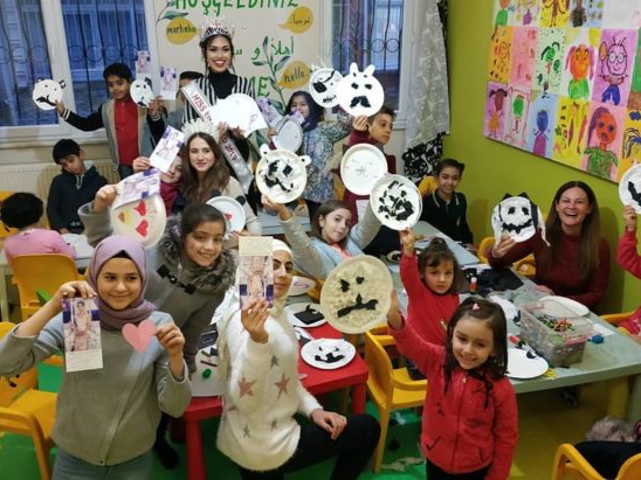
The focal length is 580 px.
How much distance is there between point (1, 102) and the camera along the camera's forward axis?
479 cm

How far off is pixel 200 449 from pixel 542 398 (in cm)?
198

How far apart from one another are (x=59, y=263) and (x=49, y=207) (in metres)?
1.23

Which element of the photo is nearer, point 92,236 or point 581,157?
point 92,236

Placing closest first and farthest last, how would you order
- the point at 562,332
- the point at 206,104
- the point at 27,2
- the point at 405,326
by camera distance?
the point at 405,326 < the point at 562,332 < the point at 206,104 < the point at 27,2

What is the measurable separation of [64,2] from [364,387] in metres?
4.06

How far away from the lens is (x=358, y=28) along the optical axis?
5191 mm

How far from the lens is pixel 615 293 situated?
3474mm

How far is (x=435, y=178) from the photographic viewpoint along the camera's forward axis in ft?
14.2

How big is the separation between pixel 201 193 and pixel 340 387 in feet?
4.77

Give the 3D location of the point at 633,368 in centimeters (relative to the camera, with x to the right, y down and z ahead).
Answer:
(136, 56, 253)

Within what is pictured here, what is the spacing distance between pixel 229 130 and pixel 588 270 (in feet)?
7.77

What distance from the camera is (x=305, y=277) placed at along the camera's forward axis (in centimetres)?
320

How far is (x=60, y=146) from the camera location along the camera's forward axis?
168 inches

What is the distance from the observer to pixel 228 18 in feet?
15.9

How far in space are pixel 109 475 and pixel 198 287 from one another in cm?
75

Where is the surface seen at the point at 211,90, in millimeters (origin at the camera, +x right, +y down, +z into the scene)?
(-770, -1054, 4049)

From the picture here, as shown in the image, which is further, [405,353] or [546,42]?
[546,42]

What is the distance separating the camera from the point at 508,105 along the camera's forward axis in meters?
4.36

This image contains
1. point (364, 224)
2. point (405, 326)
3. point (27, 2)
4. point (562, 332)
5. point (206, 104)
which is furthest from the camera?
point (27, 2)

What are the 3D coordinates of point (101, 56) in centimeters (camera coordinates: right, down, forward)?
(-184, -154, 481)

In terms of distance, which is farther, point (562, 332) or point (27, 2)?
point (27, 2)

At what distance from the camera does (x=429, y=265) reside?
8.26 feet
